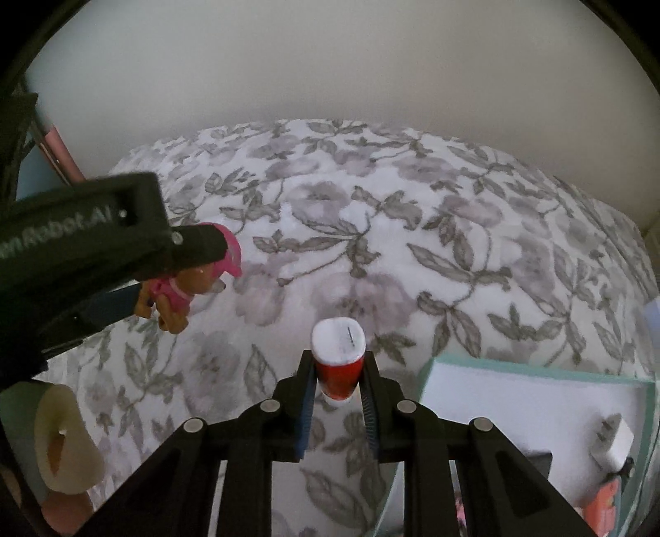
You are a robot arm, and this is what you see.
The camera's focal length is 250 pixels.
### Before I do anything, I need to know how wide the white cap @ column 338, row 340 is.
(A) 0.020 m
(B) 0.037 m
A

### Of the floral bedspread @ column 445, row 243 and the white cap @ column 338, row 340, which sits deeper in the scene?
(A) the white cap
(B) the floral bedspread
B

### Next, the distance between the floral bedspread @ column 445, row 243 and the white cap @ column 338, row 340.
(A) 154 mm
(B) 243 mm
A

